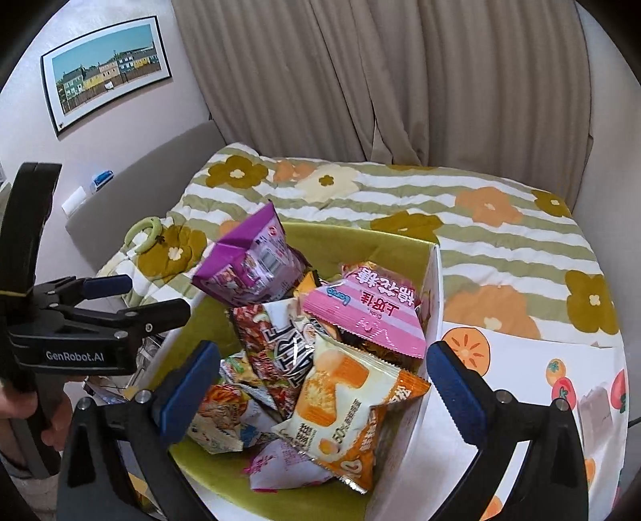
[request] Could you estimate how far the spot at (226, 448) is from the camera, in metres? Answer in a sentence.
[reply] The spot at (226, 448) has a depth from the camera of 0.163 metres.
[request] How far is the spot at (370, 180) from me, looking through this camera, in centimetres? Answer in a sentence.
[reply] The spot at (370, 180) lies at roughly 101.5 centimetres from the camera.
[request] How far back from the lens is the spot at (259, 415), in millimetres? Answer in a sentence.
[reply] The estimated depth of the spot at (259, 415) from the camera is 223 millimetres.
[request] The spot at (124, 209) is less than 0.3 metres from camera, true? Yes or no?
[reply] No.
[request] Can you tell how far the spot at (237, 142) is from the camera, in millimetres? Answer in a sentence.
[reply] The camera is separated from the spot at (237, 142) by 1233 millimetres.
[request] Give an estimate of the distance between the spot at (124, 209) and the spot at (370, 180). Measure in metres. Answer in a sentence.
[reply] The segment joining the spot at (124, 209) and the spot at (370, 180) has a length of 1.136 metres.
